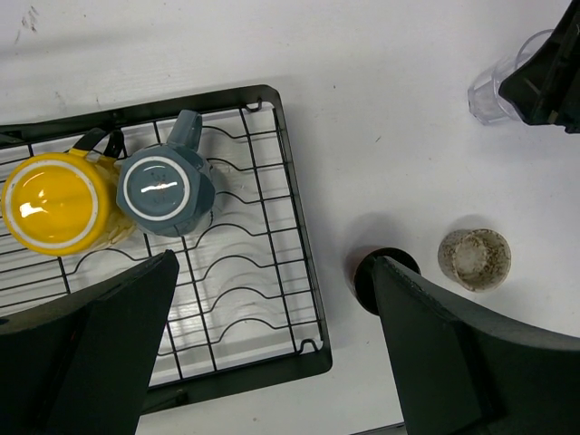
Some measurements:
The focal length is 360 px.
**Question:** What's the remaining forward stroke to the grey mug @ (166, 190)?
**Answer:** 0.098 metres

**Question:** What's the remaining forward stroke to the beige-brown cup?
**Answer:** 0.160 metres

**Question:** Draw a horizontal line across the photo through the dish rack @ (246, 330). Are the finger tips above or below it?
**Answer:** above

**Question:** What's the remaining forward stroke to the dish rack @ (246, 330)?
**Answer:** 0.077 metres

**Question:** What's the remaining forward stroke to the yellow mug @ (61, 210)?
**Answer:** 0.099 metres

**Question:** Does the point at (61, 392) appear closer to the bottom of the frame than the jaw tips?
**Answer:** yes

